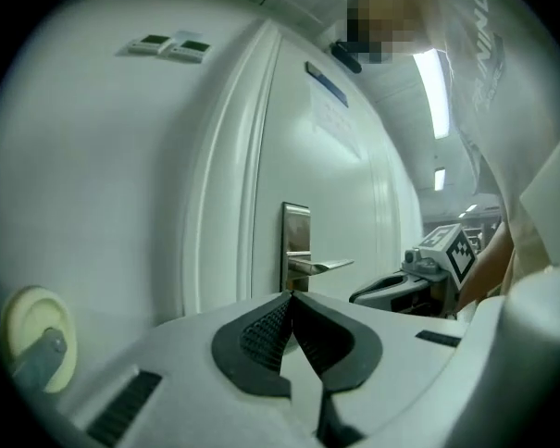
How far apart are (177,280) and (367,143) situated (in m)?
0.89

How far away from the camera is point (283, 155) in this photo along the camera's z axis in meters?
0.29

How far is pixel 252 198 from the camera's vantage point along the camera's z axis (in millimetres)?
241

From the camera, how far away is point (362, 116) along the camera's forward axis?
0.64 meters

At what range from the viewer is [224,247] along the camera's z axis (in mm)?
195

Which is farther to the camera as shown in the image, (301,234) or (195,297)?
(301,234)

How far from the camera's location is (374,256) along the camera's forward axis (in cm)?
52.5

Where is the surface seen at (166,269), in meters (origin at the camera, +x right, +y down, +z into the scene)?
(-0.154, 0.062, 0.156)

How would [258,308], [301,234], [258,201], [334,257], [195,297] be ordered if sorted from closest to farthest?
[258,308], [195,297], [258,201], [301,234], [334,257]

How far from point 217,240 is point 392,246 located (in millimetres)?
921

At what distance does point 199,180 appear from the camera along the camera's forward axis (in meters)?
0.17

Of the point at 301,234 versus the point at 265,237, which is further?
the point at 301,234

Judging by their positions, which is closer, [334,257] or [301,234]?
[301,234]

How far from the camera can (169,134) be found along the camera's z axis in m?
0.17

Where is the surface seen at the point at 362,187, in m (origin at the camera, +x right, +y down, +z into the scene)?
(0.329, -0.147, 0.499)

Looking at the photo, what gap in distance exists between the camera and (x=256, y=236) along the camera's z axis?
0.24 metres

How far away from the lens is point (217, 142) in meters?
0.19

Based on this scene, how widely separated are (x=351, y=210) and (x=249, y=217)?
35.2 cm

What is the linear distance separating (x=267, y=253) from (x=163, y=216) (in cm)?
17.7

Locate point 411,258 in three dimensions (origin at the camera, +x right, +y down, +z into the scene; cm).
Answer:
(19.9, 5.4, 16.0)

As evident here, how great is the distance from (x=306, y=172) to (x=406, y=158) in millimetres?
2765

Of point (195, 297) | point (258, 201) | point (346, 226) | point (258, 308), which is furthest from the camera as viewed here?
point (346, 226)

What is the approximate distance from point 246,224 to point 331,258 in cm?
25.1
